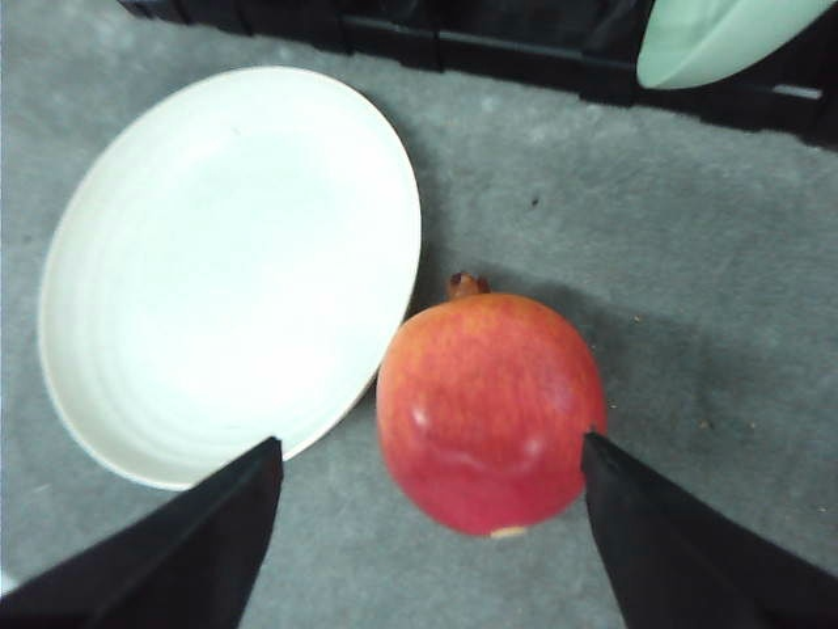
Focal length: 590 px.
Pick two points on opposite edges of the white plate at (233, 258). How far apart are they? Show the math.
Real size ~ 20.2 cm
Edges: (125, 476), (329, 79)
Size in pixels = sqrt((329 - 125)**2 + (476 - 79)**2) = 446 px
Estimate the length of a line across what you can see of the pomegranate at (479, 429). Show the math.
Real size ~ 7.6 cm
Edges: (441, 523), (533, 301)
Size in pixels = sqrt((533 - 441)**2 + (523 - 301)**2) = 240 px
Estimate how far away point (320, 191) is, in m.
0.296
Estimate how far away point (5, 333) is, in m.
0.337
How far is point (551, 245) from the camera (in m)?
0.253
